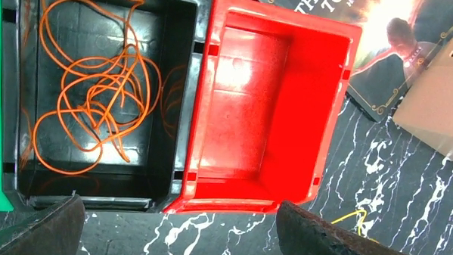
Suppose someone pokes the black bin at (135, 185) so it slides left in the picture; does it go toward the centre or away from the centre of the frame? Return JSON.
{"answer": "away from the centre"}
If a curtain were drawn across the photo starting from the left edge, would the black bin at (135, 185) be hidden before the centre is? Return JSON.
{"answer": "yes"}
